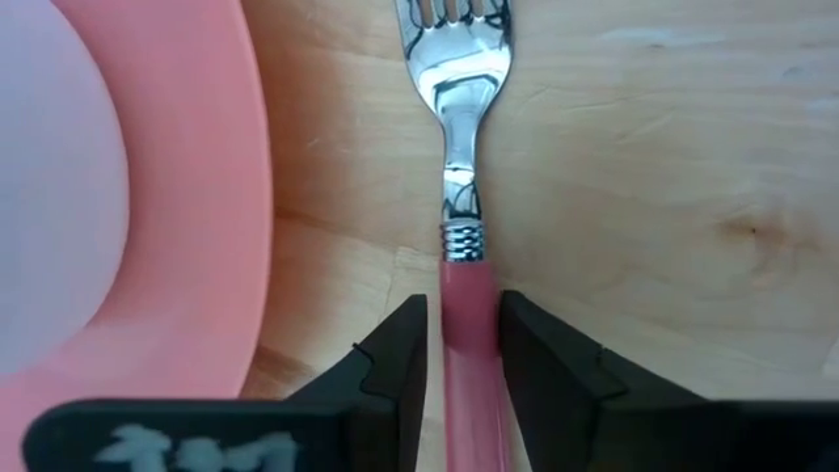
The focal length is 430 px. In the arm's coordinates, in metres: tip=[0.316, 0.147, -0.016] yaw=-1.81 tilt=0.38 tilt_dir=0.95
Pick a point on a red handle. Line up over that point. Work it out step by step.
Red handle: pixel (476, 388)
Where the gripper would land: (462, 309)
Gap right in the picture: about 0.007 m
Gap up in the picture: about -0.014 m
Picture right, in the arm's axes = (cos(yaw), sin(yaw)) = (cos(-1.81), sin(-1.81)) = (-0.237, -0.972)
Picture up, in the arm's axes = (-sin(yaw), cos(yaw)) = (0.972, -0.237)
Move = gap right * picture right + gap up * picture up = 0.007 * (-0.237, -0.972) + (-0.014) * (0.972, -0.237) = (-0.015, -0.003) m
New position = tip + move = (0.316, 0.147) + (-0.015, -0.003) = (0.301, 0.144) m
Distance to move = sqrt((-0.015)^2 + (-0.003)^2) = 0.015 m
Lined up before moving (within 0.02 m)? 0.015 < 0.02, so yes
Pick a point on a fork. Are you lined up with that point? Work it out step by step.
Fork: pixel (459, 47)
Where the gripper would land: (462, 309)
Gap right in the picture: about 0.000 m
Gap up in the picture: about 0.061 m
Picture right, in the arm's axes = (cos(yaw), sin(yaw)) = (cos(-1.81), sin(-1.81)) = (-0.237, -0.972)
Picture up, in the arm's axes = (-sin(yaw), cos(yaw)) = (0.972, -0.237)
Move = gap right * picture right + gap up * picture up = 0.000 * (-0.237, -0.972) + 0.061 * (0.972, -0.237) = (0.059, -0.014) m
New position = tip + move = (0.316, 0.147) + (0.059, -0.014) = (0.375, 0.133) m
Distance to move = sqrt(0.059^2 + (-0.014)^2) = 0.061 m
Lined up (within 0.02 m)? 0.061 >= 0.02, so no
